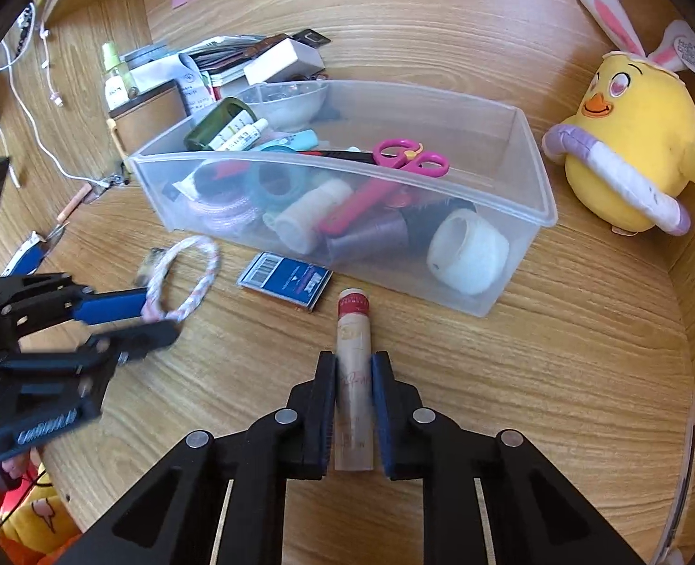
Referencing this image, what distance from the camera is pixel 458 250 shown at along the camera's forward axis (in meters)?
0.115

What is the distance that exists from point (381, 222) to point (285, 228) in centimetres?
5.9

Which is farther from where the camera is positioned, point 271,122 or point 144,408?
point 271,122

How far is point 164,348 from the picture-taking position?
0.468 feet

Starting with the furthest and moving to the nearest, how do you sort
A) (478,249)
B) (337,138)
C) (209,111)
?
(337,138)
(209,111)
(478,249)

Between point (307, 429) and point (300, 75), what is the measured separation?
0.365m

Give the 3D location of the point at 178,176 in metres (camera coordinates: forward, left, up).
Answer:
(0.152, 0.108, 0.068)

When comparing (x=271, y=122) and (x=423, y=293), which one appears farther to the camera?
(x=271, y=122)

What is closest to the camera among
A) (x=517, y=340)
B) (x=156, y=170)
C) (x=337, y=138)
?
(x=517, y=340)

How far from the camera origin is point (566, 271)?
0.514 ft

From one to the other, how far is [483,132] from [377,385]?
215mm

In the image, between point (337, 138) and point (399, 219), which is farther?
point (337, 138)

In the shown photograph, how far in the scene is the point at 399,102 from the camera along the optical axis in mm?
207

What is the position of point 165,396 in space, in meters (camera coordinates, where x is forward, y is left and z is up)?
(0.123, 0.099, -0.061)

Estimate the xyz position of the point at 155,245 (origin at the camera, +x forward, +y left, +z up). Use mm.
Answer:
(204, 164, 33)

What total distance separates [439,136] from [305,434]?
242 millimetres

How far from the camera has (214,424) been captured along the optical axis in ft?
0.377

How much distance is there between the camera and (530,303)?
144mm

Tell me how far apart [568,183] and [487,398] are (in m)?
0.261

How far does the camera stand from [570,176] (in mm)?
188

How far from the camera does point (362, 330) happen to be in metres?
0.127

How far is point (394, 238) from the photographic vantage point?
0.126 meters

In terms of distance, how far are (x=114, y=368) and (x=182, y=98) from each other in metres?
0.344
